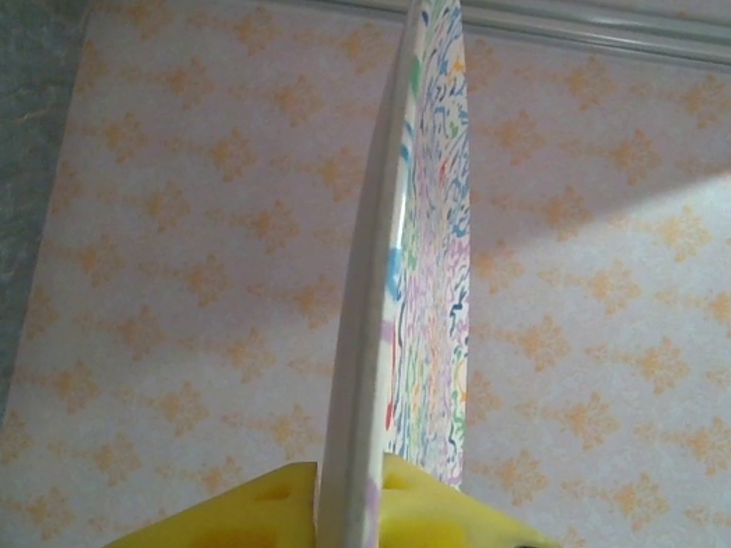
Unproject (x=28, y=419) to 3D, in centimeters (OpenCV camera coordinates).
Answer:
(-37.4, 16.1, 57.9)

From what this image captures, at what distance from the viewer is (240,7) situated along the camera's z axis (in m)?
0.61

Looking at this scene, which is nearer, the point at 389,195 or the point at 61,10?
the point at 389,195

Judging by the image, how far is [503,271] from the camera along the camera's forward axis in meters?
0.59

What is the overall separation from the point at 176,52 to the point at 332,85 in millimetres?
181

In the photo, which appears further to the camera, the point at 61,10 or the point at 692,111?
the point at 692,111

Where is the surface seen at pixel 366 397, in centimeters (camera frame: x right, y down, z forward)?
(0.0, 1.6, 6.9)

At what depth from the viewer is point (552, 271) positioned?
0.59 metres

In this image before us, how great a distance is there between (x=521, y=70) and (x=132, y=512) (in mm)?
642

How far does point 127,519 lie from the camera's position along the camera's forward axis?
0.57 m

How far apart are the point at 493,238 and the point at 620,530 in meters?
0.33

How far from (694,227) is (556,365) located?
0.21m

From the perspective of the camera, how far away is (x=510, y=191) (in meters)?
0.60

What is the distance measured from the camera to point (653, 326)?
58.9 cm

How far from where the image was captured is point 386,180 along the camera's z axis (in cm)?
8.2

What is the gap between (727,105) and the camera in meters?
0.60

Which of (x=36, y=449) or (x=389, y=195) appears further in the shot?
(x=36, y=449)

